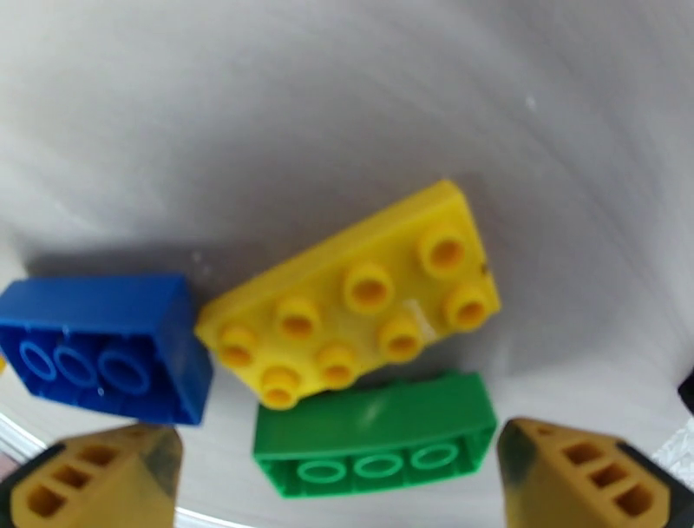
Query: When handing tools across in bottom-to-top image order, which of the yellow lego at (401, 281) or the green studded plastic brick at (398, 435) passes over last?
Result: the yellow lego
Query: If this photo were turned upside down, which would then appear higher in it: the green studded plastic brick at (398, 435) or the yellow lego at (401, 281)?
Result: the green studded plastic brick
